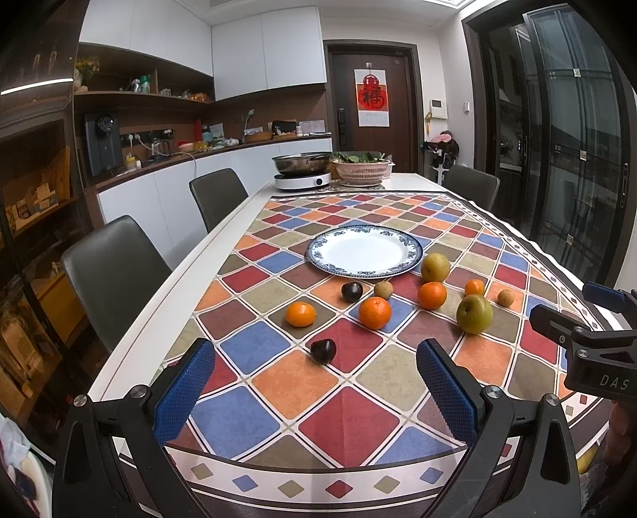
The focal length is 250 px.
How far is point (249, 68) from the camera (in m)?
1.540
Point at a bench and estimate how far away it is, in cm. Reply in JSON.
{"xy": [167, 315], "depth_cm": 34.1}
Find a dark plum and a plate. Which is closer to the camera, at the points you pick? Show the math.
Dark plum: pixel (323, 351), depth ≈ 24.5 cm
Plate: pixel (364, 251), depth ≈ 46.6 cm
Comparison: 24.5 < 46.6
Closer to the camera: dark plum
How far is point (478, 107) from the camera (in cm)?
135.3
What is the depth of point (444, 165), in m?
1.970
